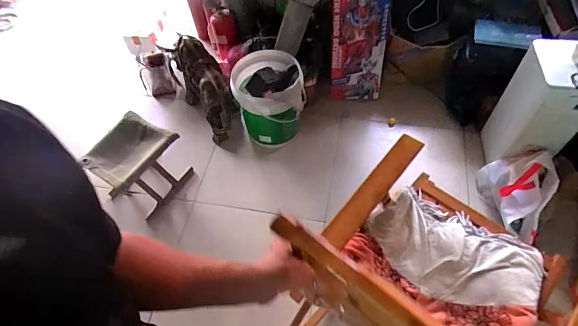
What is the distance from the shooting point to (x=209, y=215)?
63.80 inches

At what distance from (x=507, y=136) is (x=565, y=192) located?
302 mm

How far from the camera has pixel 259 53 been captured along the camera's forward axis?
5.200 ft

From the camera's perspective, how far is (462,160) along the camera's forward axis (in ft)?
5.530

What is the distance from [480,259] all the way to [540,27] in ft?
3.718

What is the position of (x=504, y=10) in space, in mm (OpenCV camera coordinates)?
(937, -660, 1586)

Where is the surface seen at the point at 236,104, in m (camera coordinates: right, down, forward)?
(-0.259, -0.284, 1.787)

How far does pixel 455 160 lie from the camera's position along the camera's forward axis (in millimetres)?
1694

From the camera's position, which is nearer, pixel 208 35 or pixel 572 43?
pixel 572 43

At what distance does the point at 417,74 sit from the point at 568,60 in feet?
2.173

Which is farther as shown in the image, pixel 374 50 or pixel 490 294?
pixel 374 50

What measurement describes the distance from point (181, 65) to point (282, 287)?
155.6 cm

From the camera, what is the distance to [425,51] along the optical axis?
174.5 cm

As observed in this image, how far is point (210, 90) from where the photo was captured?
68.39 inches

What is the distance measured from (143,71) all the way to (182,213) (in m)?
0.792

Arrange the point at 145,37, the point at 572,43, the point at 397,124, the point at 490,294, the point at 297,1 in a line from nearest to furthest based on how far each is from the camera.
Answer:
the point at 490,294
the point at 572,43
the point at 297,1
the point at 397,124
the point at 145,37

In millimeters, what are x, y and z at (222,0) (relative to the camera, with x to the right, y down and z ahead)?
(-337, -828, 1861)

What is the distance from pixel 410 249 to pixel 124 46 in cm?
191.1

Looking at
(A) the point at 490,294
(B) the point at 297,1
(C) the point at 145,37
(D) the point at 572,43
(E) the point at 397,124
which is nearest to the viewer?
(A) the point at 490,294

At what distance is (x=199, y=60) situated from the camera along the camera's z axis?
170.0 centimetres

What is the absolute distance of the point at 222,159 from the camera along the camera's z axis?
1.747m

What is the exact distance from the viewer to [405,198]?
1103 mm
